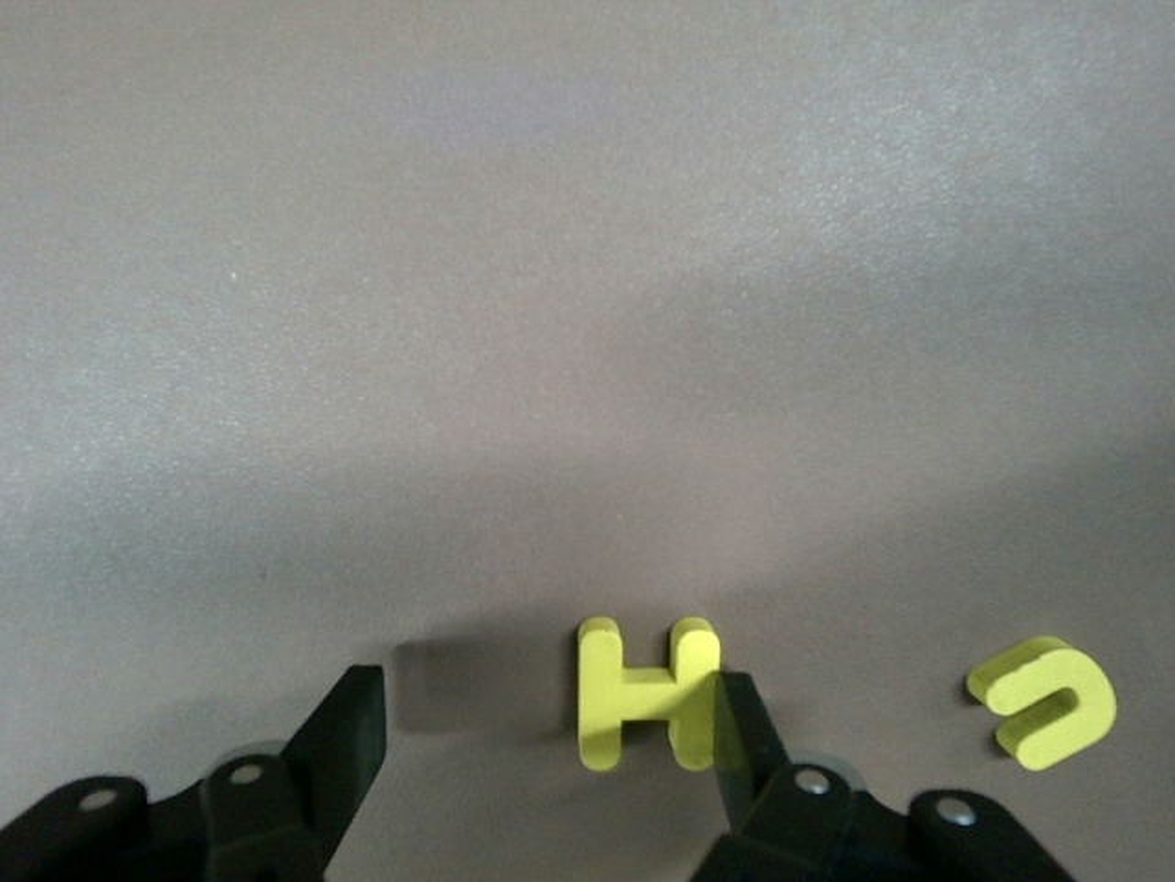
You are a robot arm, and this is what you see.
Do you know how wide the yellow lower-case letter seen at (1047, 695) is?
0.024 m
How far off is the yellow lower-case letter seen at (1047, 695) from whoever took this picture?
0.155 m
